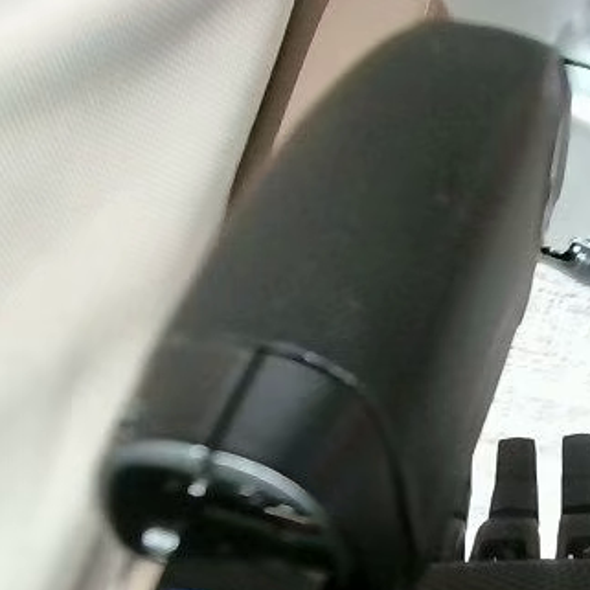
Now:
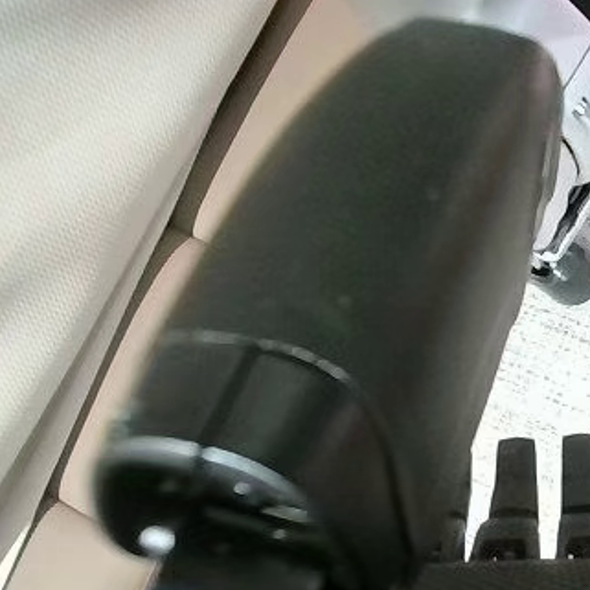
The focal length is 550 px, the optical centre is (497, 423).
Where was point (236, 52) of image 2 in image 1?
[244, 89]
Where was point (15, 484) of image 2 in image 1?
[95, 555]
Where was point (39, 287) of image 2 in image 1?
[93, 362]
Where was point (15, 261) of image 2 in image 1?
[67, 341]
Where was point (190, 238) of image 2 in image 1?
hidden
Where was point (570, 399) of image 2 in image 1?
out of view
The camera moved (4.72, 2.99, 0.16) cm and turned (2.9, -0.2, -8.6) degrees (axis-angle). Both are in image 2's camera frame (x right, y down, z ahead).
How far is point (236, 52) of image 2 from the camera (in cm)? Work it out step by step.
Match in image 1: (244, 89)
Lens distortion: small
With the camera's turn undone = (244, 89) rotated by (-2.9, 0.2, 8.6) degrees = (303, 94)
Parallax in x = 303 − 236 = 67 px
Pixels from centre = 303 − 497 = -194 px
Depth = (focal length × move right − pixels from centre × move ahead) / parallax = (550 × 4.72 − (-194) × 0.16) / 67 = (2596 − (-31.04)) / 67 = 2627.04 / 67 = 39.2 cm
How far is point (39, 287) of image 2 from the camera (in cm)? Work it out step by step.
Match in image 1: (93, 362)
Lens distortion: small
With the camera's turn undone = (93, 362) rotated by (-2.9, 0.2, 8.6) degrees = (110, 331)
Parallax in x = 110 − 39 = 71 px
Pixels from centre = 110 − 497 = -387 px
Depth = (focal length × move right − pixels from centre × move ahead) / parallax = (550 × 4.72 − (-387) × 0.16) / 71 = (2596 − (-61.92)) / 71 = 2657.92 / 71 = 37.4 cm
